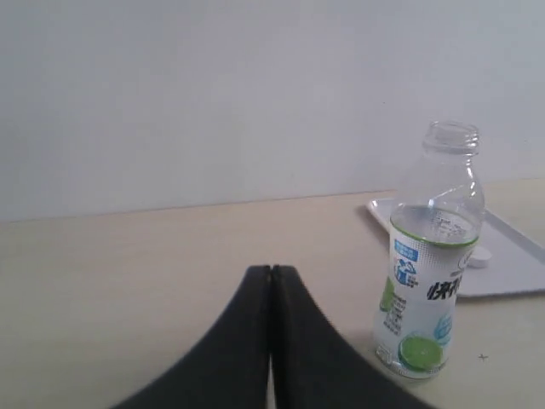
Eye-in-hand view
How long is the bottle at its longest point? Tell me briefly.
=> End to end, the bottle spans about 22.3cm.
Which of the tray or the bottle is the shorter distance from the camera? Tell me briefly.
=> Weighing the tray against the bottle for camera distance, the nearer is the bottle.
